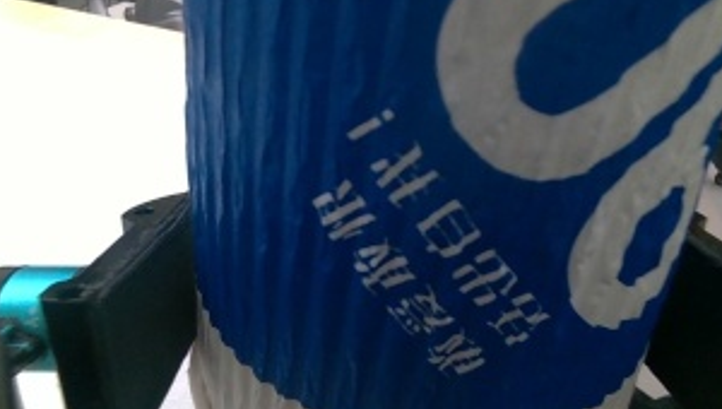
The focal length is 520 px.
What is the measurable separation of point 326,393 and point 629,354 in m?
0.038

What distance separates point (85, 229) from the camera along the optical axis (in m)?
0.256

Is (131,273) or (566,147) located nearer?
(566,147)

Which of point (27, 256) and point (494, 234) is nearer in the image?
point (494, 234)

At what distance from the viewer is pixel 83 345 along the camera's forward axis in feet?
0.207

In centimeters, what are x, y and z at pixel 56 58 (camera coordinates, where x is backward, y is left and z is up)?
(-41.1, 24.1, 11.5)

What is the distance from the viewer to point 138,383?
2.83 inches

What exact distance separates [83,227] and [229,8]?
0.804 feet

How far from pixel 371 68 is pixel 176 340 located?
0.190ft

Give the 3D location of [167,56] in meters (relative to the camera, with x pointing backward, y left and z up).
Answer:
(-0.446, 0.165, 0.126)

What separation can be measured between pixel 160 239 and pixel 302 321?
0.031 meters

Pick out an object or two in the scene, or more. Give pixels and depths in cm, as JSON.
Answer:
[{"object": "cup", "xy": [424, 169], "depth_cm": 4.8}]

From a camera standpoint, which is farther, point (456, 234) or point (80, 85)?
point (80, 85)

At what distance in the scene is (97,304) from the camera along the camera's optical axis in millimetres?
62

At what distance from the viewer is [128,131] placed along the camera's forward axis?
0.338 m

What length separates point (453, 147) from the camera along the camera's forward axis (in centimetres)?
4.7

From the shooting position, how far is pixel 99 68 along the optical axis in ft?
1.342

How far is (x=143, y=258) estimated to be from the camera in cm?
7.3
